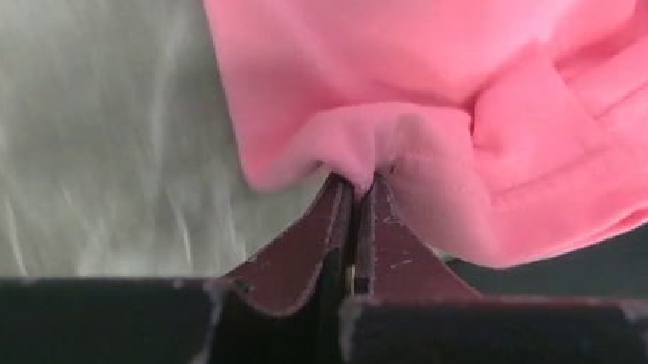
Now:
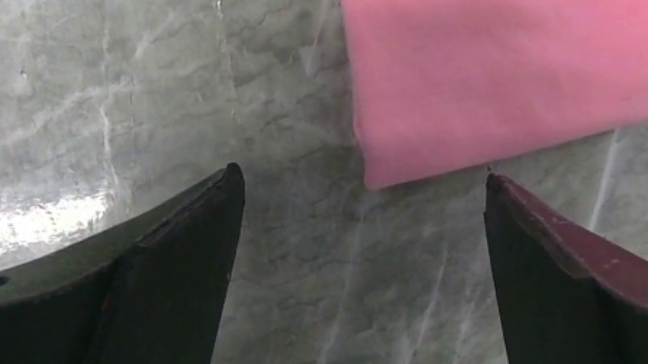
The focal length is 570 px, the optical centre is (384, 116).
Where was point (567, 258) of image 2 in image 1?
on the gripper
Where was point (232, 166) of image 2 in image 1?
moved
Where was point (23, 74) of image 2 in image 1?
out of view
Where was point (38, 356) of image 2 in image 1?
on the gripper
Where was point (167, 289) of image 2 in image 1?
on the gripper
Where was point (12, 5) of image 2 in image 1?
out of view
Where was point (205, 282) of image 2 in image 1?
on the gripper
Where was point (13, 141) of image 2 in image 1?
out of view
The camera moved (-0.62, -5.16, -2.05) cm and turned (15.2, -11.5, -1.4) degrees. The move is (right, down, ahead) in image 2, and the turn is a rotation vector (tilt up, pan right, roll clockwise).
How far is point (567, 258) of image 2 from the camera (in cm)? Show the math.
Same point in image 1: it moves with the camera, so can't triangulate
Depth by eye ≈ 8.9 cm
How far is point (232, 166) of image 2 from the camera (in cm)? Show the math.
Same point in image 1: it moved, so can't triangulate
Depth by eye ≈ 15.4 cm
